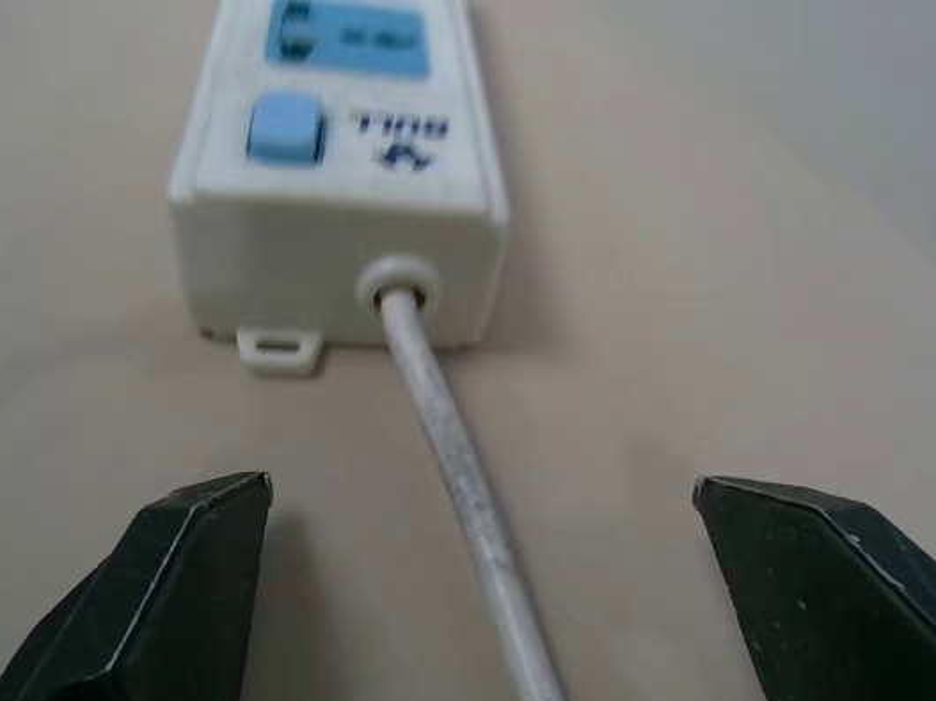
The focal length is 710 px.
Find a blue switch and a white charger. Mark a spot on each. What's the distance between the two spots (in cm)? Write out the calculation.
Blue switch: at (286, 125), depth ≈ 12.4 cm
White charger: at (338, 176), depth ≈ 12.3 cm
Gap in the image plane ≈ 1.3 cm
Depth gap = 12.4 - 12.3 = 0.1 cm
Straight-line distance = sqrt(gap in the image plane^2 + depth gap^2) = sqrt(1.3^2 + 0.1^2) = 1.3 cm
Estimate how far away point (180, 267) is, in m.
0.128
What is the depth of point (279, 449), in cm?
13.1
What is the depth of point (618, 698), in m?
0.108
